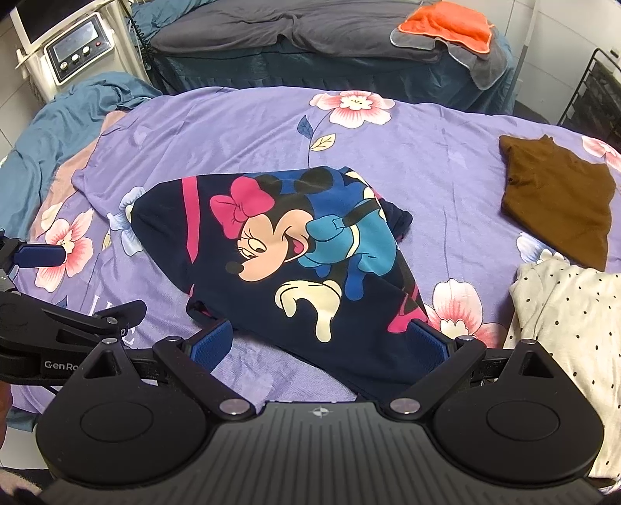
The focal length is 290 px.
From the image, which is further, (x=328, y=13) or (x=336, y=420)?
(x=328, y=13)

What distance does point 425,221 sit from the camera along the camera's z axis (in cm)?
36.2

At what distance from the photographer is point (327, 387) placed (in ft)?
0.869

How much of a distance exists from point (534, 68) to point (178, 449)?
156.3cm

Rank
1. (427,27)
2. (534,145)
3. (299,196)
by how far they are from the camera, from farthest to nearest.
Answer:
(427,27) → (534,145) → (299,196)

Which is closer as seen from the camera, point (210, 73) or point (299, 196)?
point (299, 196)

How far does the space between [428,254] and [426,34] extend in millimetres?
656

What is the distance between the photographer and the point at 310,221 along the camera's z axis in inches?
12.17

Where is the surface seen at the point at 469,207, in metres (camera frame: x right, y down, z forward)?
(0.211, -0.063, 0.370)

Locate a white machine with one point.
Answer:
(73, 54)

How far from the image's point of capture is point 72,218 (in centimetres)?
37.6

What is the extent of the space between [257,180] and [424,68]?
2.027 feet

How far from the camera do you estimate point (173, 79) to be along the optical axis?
1060 mm

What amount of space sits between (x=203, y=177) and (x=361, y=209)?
0.693 ft

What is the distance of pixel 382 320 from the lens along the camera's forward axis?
27.1 cm

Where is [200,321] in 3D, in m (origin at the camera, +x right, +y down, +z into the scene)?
(-0.131, 0.075, 0.289)

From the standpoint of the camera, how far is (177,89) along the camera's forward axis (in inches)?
43.50

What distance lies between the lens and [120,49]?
1.939 feet
